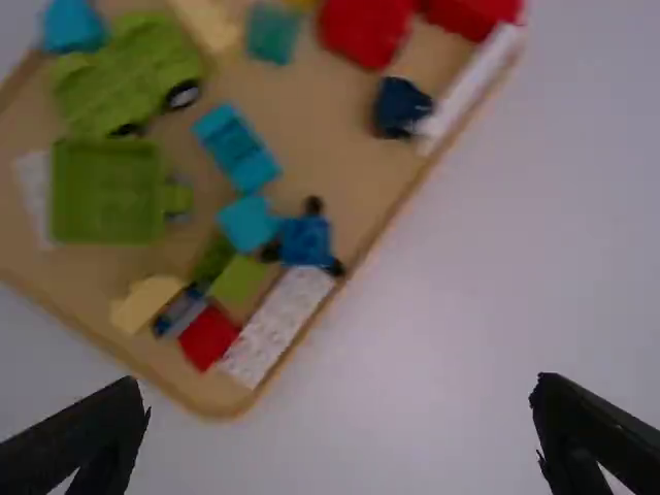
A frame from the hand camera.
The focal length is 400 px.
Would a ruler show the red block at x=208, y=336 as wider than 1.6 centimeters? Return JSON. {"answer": true}
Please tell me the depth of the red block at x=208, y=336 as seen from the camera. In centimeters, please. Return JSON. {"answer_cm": 26.9}
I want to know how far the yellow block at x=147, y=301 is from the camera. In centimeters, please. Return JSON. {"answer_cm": 25.7}
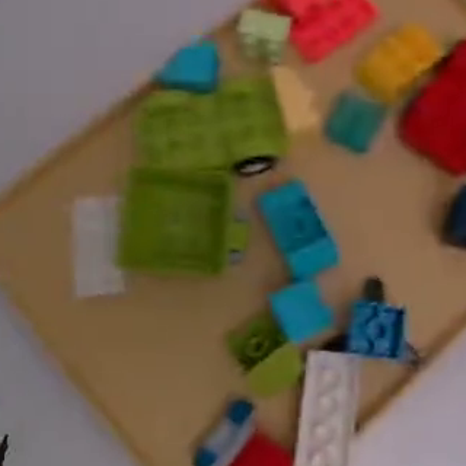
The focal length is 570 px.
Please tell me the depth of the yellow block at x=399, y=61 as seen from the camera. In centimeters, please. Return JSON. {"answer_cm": 39.2}
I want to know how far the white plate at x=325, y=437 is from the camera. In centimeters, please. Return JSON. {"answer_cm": 33.3}
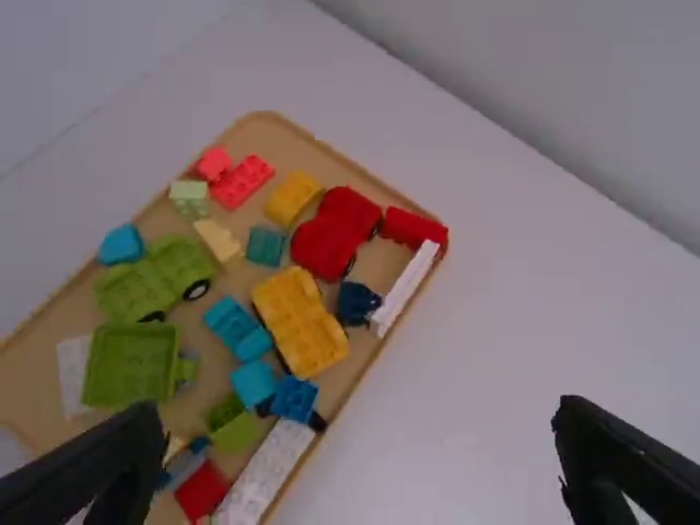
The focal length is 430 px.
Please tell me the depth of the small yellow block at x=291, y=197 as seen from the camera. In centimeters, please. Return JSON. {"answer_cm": 42.7}
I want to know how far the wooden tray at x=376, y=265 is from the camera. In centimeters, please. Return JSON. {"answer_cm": 43.2}
